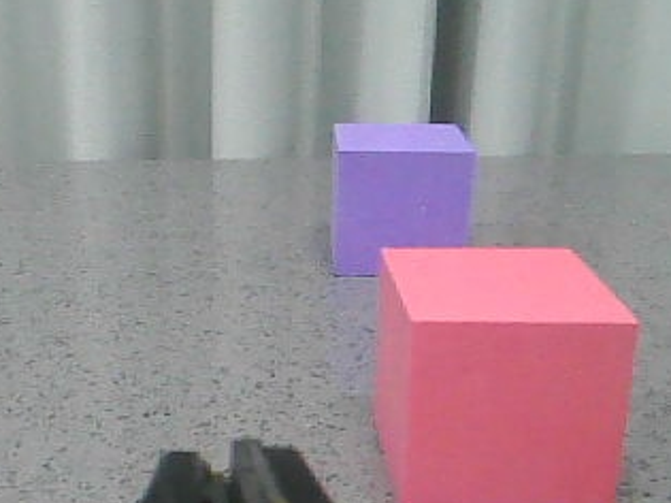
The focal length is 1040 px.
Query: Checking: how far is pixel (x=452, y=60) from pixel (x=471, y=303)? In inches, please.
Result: about 18.3 inches
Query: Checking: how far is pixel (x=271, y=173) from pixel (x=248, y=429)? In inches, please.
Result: about 13.5 inches
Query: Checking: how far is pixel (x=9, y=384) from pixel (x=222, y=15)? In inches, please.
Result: about 14.6 inches
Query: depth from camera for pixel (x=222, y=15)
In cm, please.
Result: about 67.8 centimeters
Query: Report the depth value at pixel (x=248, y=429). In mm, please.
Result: about 343 millimeters
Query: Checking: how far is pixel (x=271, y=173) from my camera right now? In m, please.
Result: about 0.668 meters
